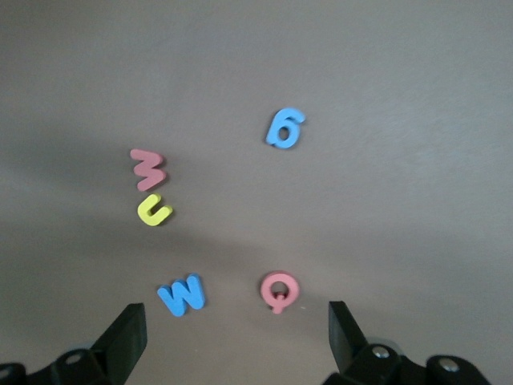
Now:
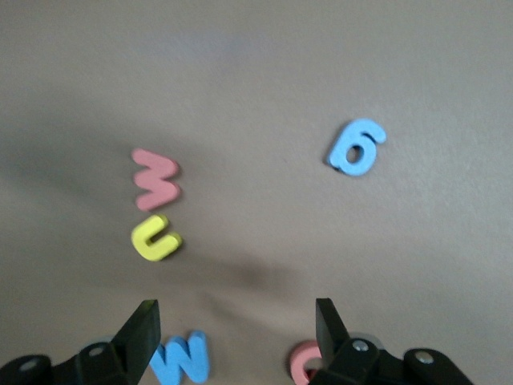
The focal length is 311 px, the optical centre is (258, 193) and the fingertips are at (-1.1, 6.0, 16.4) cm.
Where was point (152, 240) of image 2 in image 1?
[152, 211]
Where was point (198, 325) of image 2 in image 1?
[193, 269]
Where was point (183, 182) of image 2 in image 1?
[167, 168]
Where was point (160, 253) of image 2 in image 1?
[159, 220]
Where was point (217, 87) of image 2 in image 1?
[182, 99]
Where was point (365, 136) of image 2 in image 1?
[289, 120]
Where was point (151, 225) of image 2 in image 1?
[150, 202]
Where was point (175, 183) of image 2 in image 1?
[163, 169]
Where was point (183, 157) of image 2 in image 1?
[165, 151]
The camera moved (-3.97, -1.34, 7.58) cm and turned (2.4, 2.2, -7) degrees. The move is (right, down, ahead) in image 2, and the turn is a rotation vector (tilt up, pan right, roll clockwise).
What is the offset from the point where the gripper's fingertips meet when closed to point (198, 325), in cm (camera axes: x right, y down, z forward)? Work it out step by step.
In image 1: (193, 269)
Lens distortion: small
With the camera's turn undone = (193, 269) rotated by (-2.4, -2.2, 7) degrees = (170, 274)
Parallax in y = 274 - 325 = -51 px
Pixels from centre = 274 - 193 = 81 px
Depth = (focal length * move down - pixels from centre * move ahead) / parallax = (311 * (-1.34) - 81 * 7.58) / (-51) = (-416.74 - 613.98) / (-51) = -1030.72 / (-51) = 20.2 cm
Right of the camera = (x - centre x) * depth / focal length = (198 - 258) * 20.2 / 311 = -3.9 cm
Down from the camera = (y - centre y) * depth / focal length = (325 - 193) * 20.2 / 311 = 8.6 cm
From the fingertips = (right, down, depth) - fingertips = (-3.9, 8.6, 20.2) - (-1.1, 6.0, 16.4) = (-2.8, 2.6, 3.8) cm
Would the fingertips close on that exact spot? no
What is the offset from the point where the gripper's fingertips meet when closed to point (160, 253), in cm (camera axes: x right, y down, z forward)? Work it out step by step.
In image 1: (159, 220)
Lens distortion: small
With the camera's turn undone = (159, 220) rotated by (-2.4, -2.2, 7) degrees = (142, 220)
Parallax in y = 220 - 253 = -33 px
Pixels from centre = 220 - 193 = 27 px
Depth = (focal length * move down - pixels from centre * move ahead) / parallax = (311 * (-1.34) - 27 * 7.58) / (-33) = (-416.74 - 204.66) / (-33) = -621.4 / (-33) = 18.8 cm
Right of the camera = (x - centre x) * depth / focal length = (160 - 258) * 18.8 / 311 = -5.9 cm
Down from the camera = (y - centre y) * depth / focal length = (253 - 193) * 18.8 / 311 = 3.6 cm
From the fingertips = (right, down, depth) - fingertips = (-5.9, 3.6, 18.8) - (-1.1, 6.0, 16.4) = (-4.8, -2.4, 2.4) cm
Would the fingertips close on that exact spot? no
